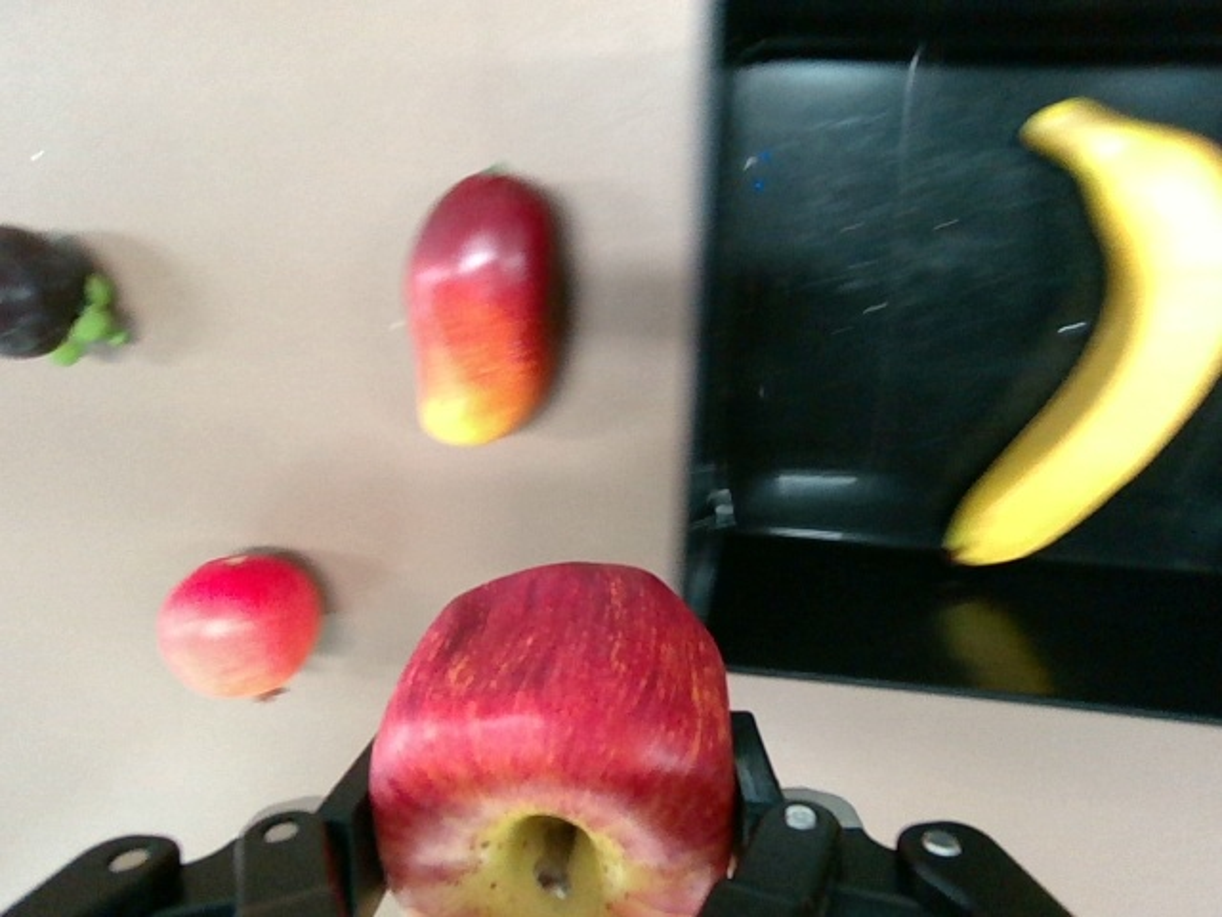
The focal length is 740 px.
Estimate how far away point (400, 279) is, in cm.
35.2
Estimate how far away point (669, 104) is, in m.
0.304
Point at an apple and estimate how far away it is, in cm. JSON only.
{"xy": [550, 734], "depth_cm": 11.4}
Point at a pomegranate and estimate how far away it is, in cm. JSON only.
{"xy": [239, 623], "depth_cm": 38.1}
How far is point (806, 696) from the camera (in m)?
0.414
